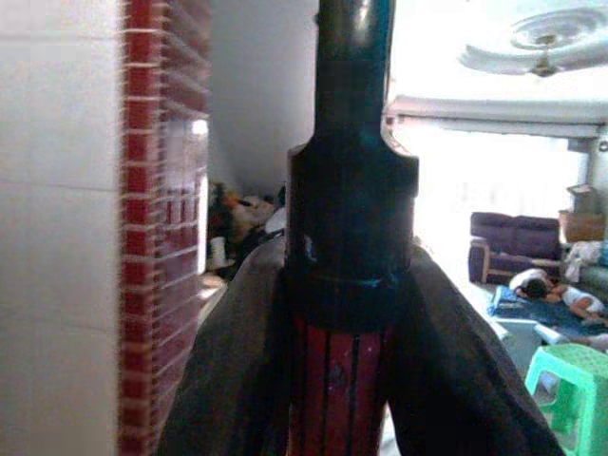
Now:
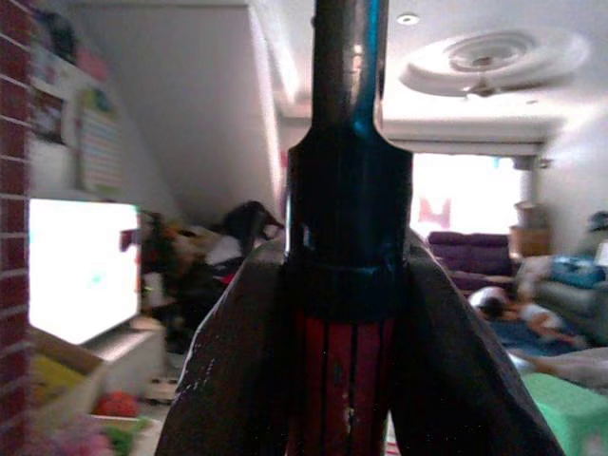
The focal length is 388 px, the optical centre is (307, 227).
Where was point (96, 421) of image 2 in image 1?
hidden
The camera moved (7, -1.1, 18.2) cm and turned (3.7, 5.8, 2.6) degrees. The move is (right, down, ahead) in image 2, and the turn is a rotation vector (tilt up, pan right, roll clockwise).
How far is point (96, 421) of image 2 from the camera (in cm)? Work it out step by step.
Match in image 1: hidden, so can't triangulate
Depth ≈ 84.2 cm
